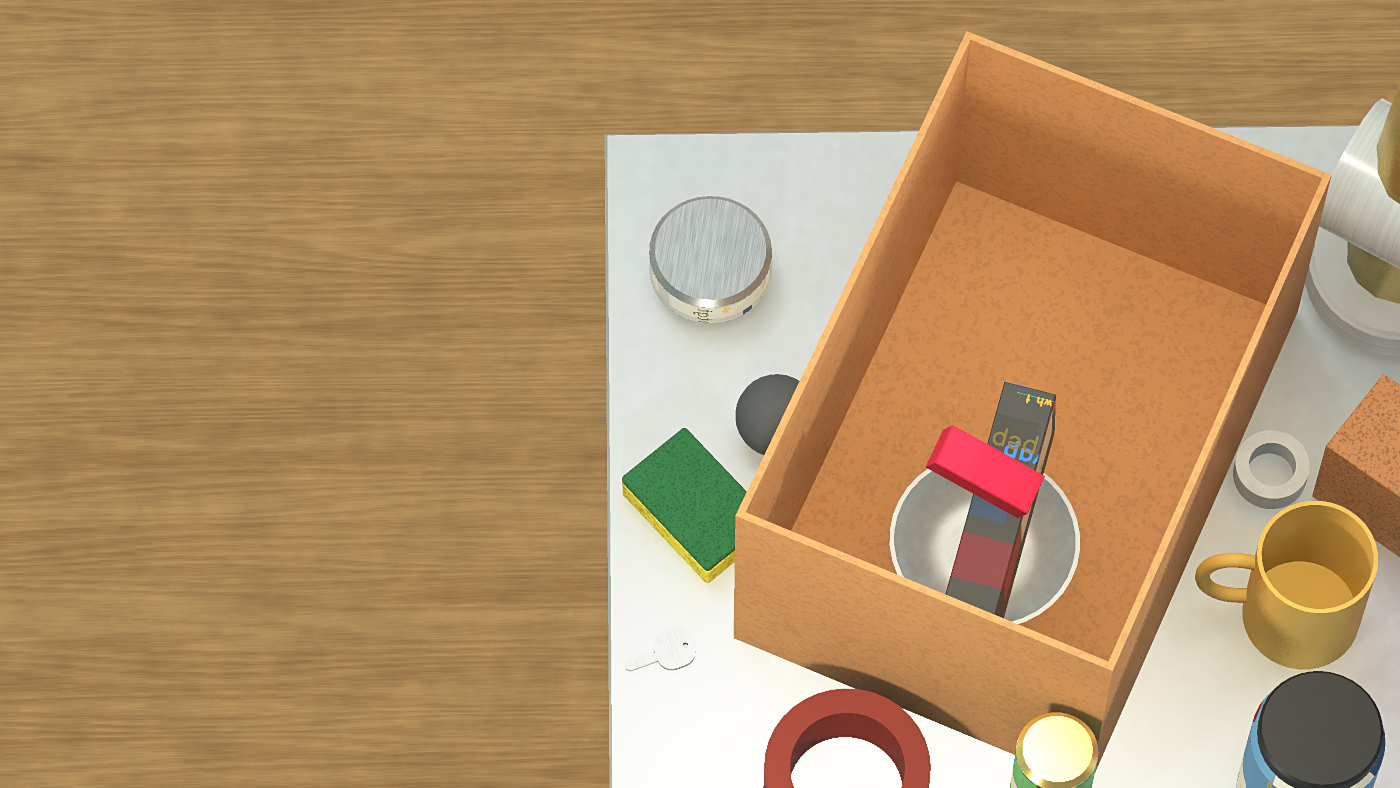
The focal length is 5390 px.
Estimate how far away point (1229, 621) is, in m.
3.650
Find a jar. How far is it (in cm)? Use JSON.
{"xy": [1314, 736], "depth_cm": 348.2}
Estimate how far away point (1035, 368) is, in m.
3.721
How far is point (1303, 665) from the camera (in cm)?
362.9
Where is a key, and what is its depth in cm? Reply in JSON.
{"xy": [668, 652], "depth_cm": 363.7}
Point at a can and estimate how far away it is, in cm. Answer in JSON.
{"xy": [710, 259], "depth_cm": 371.8}
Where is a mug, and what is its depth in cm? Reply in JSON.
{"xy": [1302, 584], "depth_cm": 365.6}
